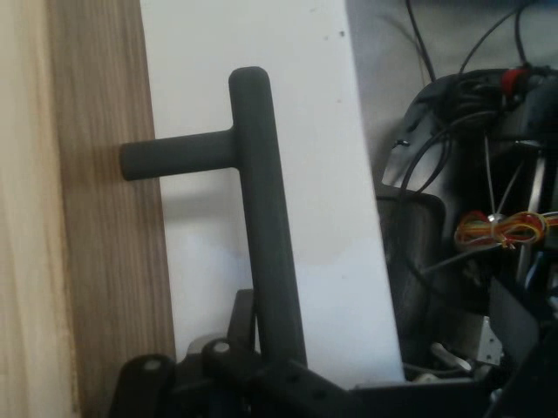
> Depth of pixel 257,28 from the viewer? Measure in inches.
The camera is 10.6 inches from pixel 257,28.
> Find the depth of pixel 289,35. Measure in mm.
It's about 267 millimetres away.
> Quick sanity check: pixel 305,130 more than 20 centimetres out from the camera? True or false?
True.
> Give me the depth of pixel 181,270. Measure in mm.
It's 252 millimetres away.
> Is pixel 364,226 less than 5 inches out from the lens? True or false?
False.
